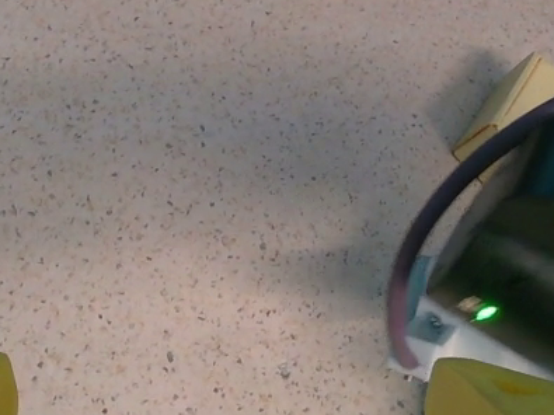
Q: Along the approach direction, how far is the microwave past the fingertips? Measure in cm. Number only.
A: not in this picture
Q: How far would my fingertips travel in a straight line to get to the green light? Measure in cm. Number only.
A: 10.4
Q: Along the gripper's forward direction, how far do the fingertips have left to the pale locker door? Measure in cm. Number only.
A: not in view
